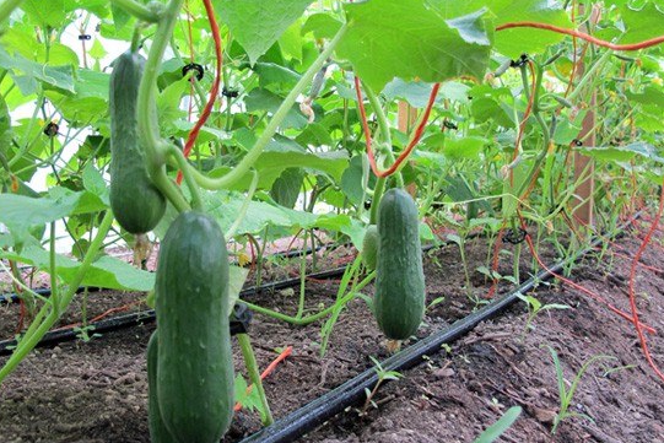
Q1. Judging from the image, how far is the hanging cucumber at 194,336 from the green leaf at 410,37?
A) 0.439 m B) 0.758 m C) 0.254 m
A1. C

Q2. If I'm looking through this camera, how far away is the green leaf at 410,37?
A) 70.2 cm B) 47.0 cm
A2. B

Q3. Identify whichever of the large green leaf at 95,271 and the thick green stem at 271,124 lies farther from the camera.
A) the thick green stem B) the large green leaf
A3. B

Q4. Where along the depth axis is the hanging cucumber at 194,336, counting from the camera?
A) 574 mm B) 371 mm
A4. B

